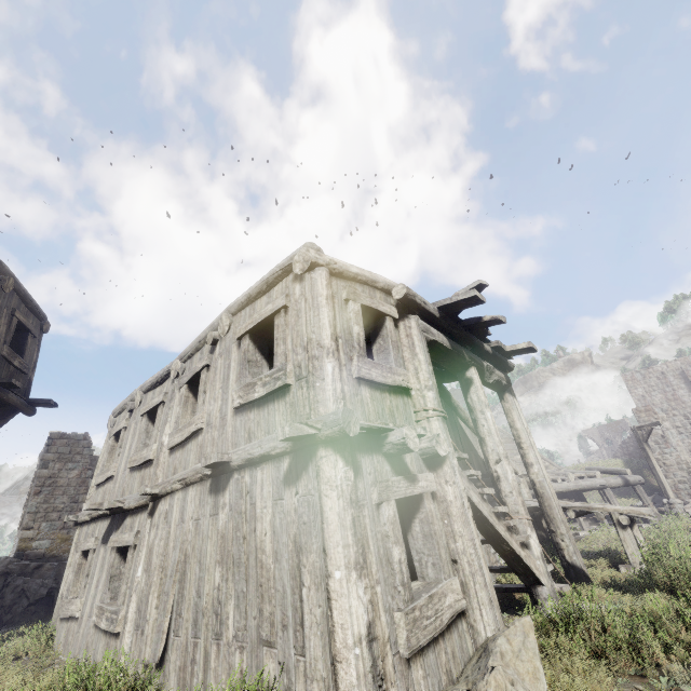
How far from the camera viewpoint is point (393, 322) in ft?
19.7

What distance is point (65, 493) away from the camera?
1845 cm

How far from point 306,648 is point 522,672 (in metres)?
1.97

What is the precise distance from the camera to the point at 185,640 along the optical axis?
14.2ft

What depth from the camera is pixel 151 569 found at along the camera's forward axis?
543 centimetres

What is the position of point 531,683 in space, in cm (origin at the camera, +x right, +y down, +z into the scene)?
(163, 296, 302)

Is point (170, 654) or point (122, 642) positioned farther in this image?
point (122, 642)

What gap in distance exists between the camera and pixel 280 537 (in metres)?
3.77

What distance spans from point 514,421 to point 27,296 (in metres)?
14.1

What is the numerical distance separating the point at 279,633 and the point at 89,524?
25.5 ft

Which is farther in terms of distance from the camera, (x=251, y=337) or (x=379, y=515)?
(x=251, y=337)

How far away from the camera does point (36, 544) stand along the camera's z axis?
667 inches

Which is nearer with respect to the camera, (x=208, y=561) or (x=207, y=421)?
(x=208, y=561)

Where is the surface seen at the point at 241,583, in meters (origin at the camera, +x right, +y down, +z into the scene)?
(-1.19, 2.71, 3.94)

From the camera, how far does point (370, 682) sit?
2.76 m

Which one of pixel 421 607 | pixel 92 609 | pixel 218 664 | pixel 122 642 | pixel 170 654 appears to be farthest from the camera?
pixel 92 609

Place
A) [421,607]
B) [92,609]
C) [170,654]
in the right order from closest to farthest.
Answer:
[421,607] < [170,654] < [92,609]

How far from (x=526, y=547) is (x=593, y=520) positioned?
18.7 m

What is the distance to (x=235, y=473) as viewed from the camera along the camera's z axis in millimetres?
4703

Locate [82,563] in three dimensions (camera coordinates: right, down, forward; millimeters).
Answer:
(-6195, 5126, 8141)

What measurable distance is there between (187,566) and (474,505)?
424cm

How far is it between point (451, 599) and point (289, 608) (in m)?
1.90

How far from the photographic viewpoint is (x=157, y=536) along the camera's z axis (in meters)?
5.67
